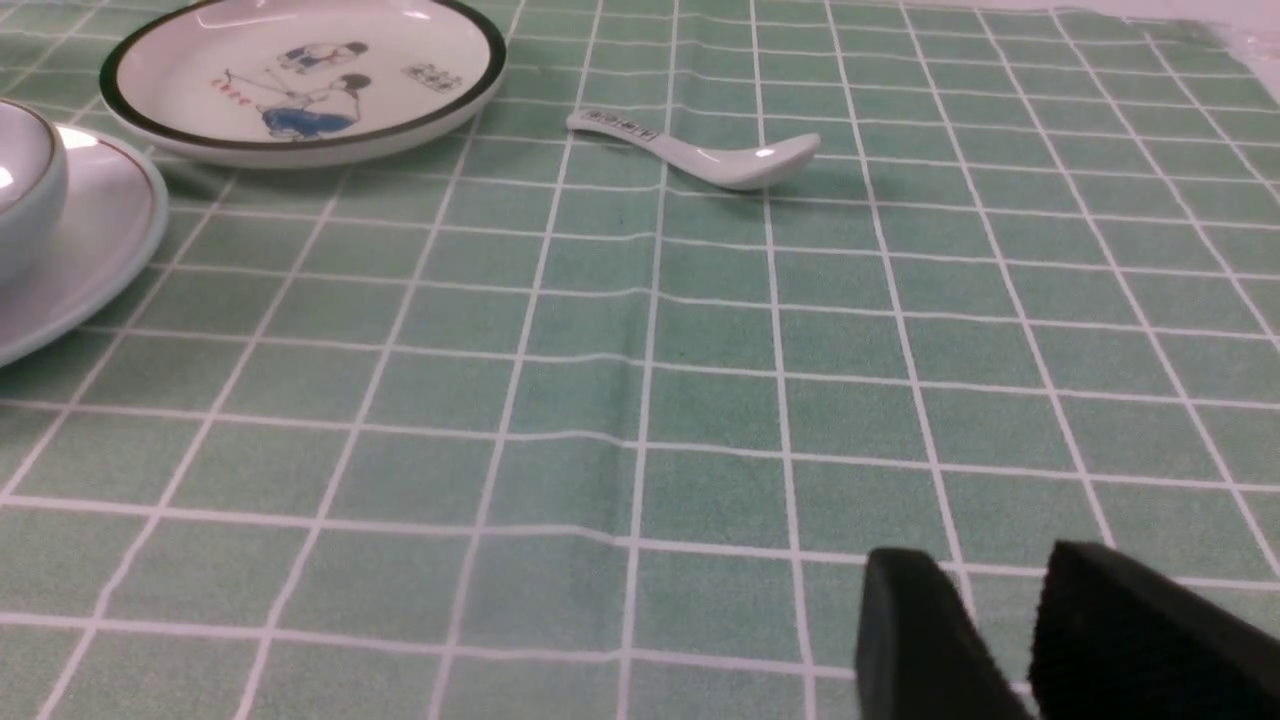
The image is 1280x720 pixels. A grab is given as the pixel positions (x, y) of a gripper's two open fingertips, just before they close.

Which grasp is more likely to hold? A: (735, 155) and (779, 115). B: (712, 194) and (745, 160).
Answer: B

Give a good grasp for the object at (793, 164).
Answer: [[746, 148], [765, 218]]

